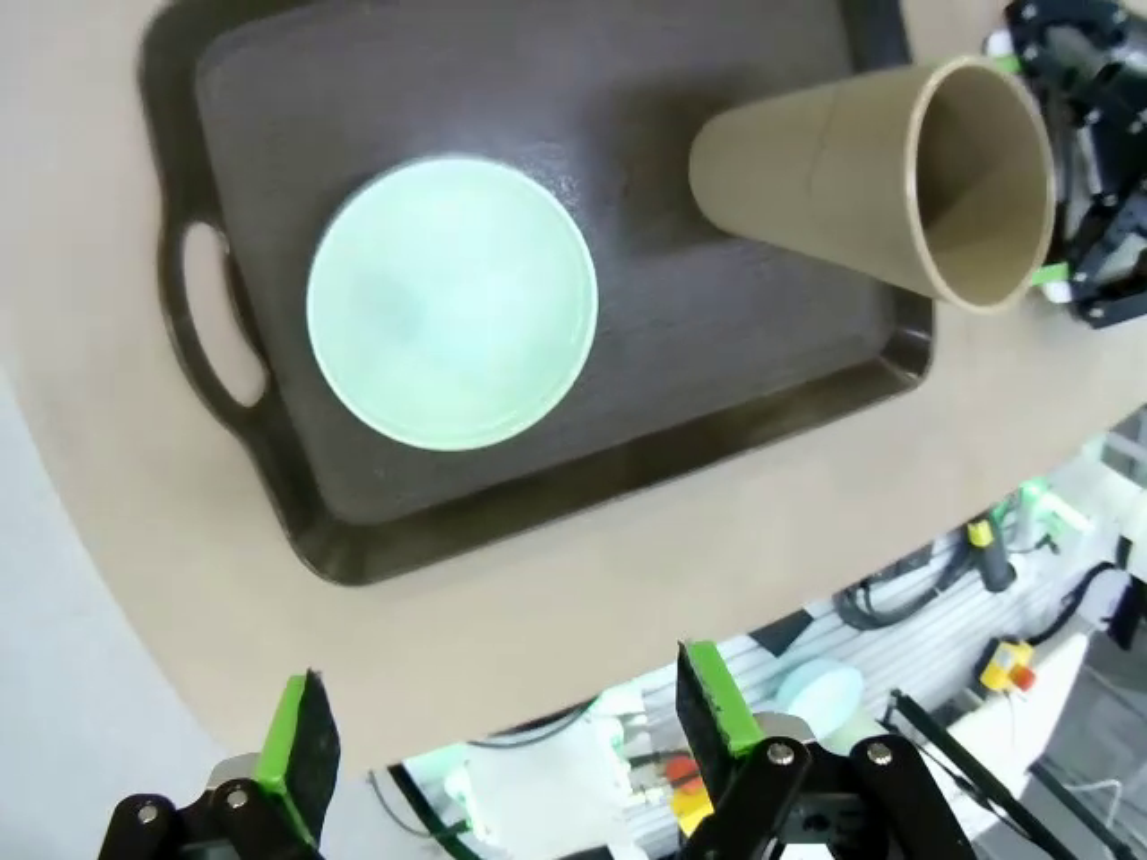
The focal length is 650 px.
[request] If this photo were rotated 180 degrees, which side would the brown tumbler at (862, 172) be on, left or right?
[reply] Left.
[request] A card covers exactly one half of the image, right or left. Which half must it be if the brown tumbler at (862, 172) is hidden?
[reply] Right.
